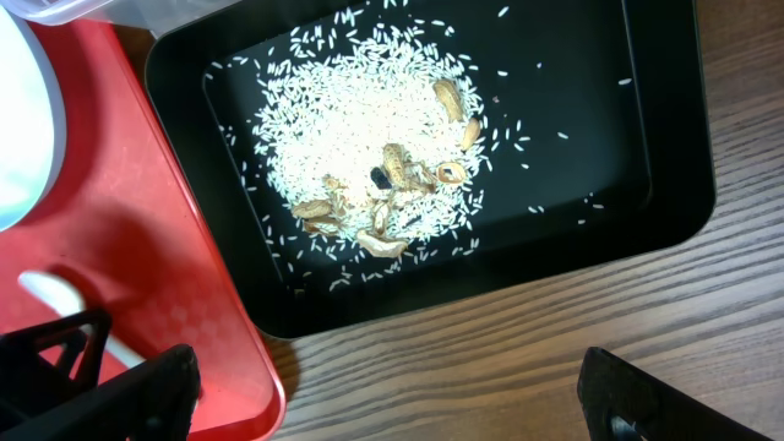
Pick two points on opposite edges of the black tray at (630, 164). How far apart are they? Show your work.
True size ≈ 27.2 cm
Edges: (192, 186), (699, 71)
Size in pixels = √((699 − 192)² + (186 − 71)²) = 520 px
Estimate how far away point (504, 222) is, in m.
0.252
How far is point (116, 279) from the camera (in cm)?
29.3
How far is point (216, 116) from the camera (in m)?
0.252
